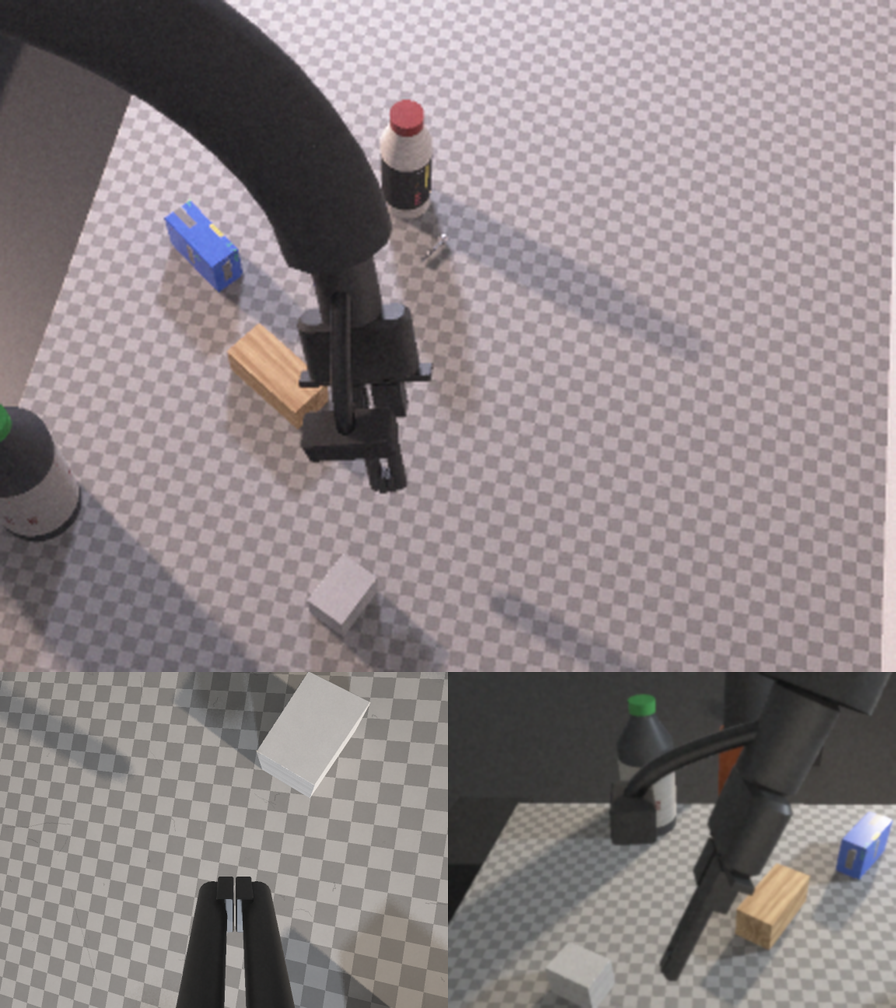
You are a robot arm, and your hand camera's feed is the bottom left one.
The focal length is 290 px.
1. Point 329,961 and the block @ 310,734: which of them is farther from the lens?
point 329,961
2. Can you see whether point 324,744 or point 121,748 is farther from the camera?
point 121,748
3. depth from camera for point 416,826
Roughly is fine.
16 centimeters
